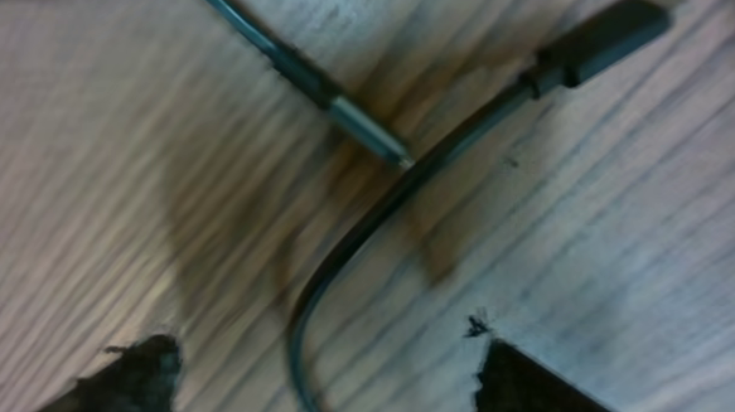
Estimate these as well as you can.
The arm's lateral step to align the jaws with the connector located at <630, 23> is 6.3 cm right.
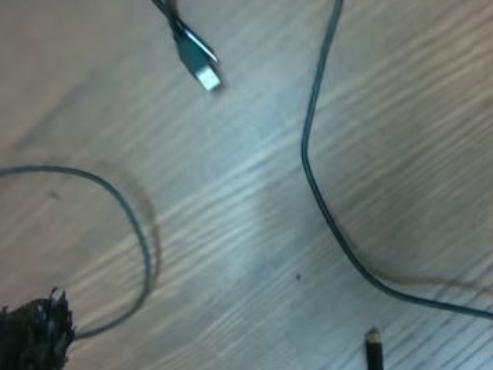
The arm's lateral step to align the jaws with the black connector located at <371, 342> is 5.8 cm right.
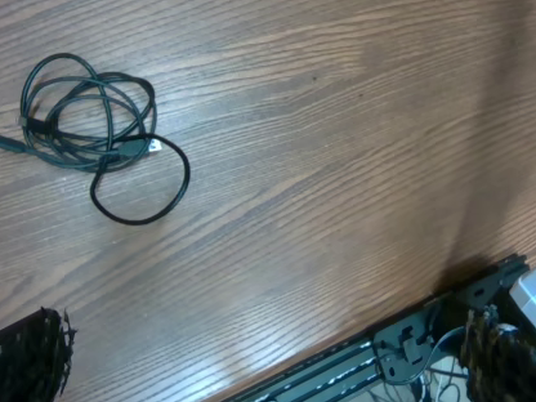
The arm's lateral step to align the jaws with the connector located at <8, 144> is 25.3 cm left.
